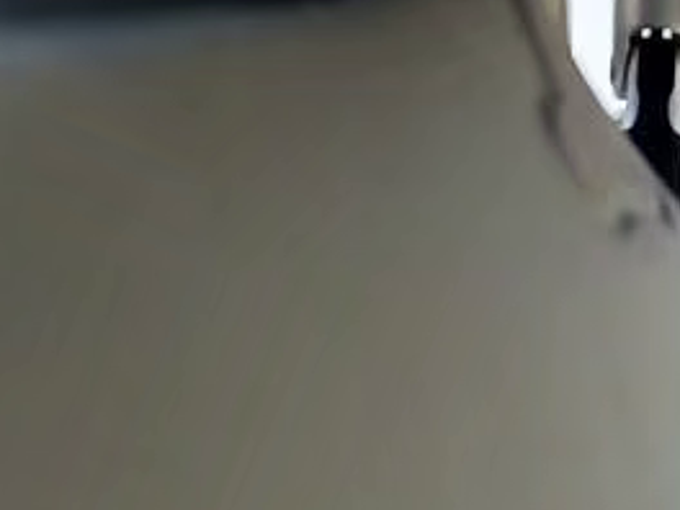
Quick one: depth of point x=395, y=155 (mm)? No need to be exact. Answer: About 78 mm.
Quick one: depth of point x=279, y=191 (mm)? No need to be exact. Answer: About 74 mm.
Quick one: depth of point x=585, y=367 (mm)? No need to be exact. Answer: About 73 mm.
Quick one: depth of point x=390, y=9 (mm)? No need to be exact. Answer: About 87 mm.
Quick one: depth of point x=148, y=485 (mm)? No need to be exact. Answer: About 56 mm.
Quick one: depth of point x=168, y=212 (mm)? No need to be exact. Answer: About 70 mm.
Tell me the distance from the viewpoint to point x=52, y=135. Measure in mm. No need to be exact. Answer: About 75 mm.
